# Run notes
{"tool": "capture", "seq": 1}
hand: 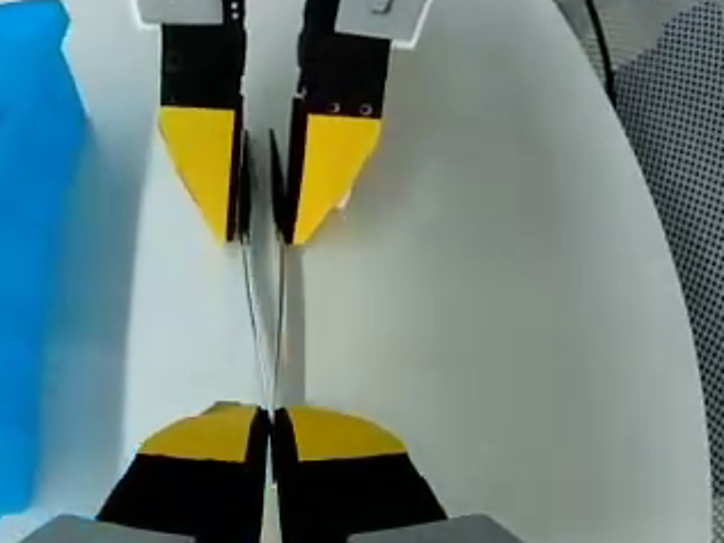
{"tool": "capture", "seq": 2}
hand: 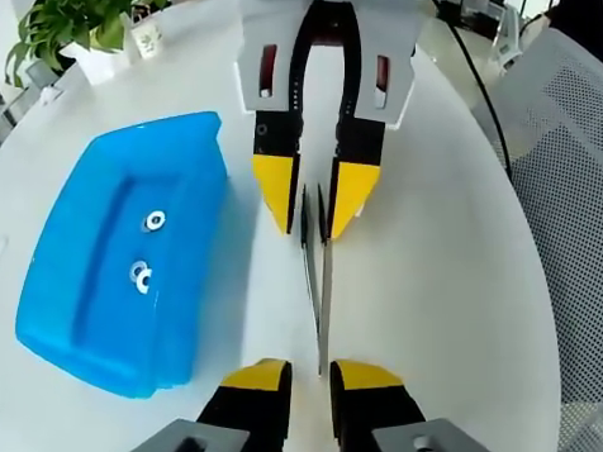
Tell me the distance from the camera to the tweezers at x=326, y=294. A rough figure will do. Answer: Approximately 15cm.
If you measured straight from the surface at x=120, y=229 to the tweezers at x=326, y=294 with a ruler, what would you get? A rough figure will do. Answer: About 16cm apart.
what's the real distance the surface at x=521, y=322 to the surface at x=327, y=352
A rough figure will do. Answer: My estimate is 14cm.
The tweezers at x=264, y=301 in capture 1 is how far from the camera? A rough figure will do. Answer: The depth is 15cm.
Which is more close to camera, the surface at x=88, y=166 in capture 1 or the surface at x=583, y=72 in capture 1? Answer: It looks like the surface at x=88, y=166 in capture 1 is nearer.
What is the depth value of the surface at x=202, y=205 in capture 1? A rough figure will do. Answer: About 13cm from the camera.
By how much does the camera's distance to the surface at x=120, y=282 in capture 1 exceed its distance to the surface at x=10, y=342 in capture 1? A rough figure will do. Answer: 4cm behind.
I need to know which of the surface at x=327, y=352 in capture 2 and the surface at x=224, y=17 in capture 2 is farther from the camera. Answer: That's the surface at x=224, y=17 in capture 2.
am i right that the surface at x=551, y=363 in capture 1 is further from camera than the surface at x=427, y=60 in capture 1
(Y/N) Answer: N
